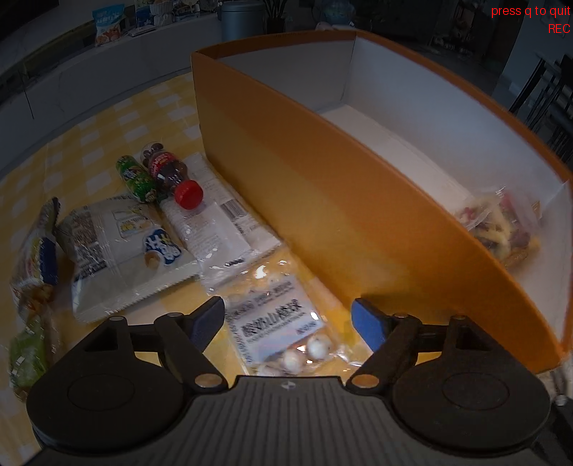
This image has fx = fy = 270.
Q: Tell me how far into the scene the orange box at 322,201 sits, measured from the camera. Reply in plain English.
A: I'd say 129 millimetres.
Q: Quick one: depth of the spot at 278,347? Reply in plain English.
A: 143 millimetres, roughly.
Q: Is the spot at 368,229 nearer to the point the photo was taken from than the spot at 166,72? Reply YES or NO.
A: YES
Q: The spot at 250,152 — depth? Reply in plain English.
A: Roughly 159 millimetres from the viewpoint.
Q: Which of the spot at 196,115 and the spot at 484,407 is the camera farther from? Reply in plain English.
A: The spot at 196,115 is further away.
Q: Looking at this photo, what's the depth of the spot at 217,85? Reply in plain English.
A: The spot at 217,85 sits about 144 millimetres away.
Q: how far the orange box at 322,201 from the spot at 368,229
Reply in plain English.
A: It comes to 28 millimetres.
